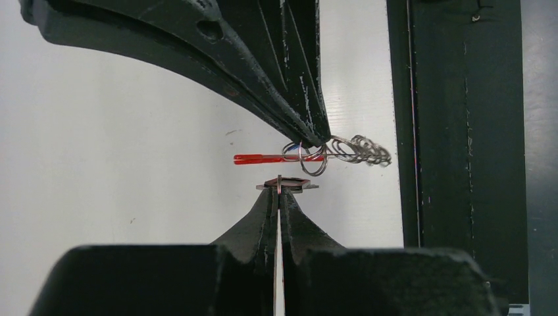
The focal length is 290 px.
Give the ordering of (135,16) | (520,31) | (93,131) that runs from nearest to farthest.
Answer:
(135,16) < (520,31) < (93,131)

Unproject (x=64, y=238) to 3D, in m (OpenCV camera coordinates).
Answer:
(-0.371, 0.133, 0.479)

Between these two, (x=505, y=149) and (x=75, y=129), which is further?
(x=75, y=129)

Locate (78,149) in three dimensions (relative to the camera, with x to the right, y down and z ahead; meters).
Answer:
(-0.337, -0.018, 0.468)

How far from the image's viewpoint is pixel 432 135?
0.382m

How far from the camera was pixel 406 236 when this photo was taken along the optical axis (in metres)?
0.393

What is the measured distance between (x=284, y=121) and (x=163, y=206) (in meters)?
0.375

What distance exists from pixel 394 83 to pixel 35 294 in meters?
0.683

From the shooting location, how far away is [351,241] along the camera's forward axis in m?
0.404

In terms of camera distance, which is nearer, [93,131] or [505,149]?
[505,149]

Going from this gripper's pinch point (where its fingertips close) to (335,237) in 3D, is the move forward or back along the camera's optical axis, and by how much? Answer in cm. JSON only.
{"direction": "forward", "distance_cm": 25.8}

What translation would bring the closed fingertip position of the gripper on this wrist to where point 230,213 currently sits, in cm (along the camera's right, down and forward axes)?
(-7.6, 6.2, 28.1)

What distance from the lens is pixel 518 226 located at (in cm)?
36.9

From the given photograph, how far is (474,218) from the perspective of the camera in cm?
37.7

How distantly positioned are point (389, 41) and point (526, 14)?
168 mm

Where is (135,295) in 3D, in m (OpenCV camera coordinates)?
(-0.016, 0.014, 0.030)

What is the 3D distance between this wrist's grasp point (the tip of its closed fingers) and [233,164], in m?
0.287

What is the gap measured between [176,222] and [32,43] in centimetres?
38.8

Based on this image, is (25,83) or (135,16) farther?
(25,83)

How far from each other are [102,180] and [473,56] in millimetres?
576

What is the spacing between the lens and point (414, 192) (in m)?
0.390

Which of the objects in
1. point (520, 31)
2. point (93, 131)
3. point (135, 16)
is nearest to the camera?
point (135, 16)

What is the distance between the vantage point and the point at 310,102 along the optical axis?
0.473 ft

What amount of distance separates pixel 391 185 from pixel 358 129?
9.0 centimetres

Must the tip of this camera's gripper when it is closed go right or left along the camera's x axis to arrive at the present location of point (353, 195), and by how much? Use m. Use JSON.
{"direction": "right", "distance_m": 0.101}

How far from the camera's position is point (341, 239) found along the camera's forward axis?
406 millimetres

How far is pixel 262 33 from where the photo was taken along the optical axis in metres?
0.124
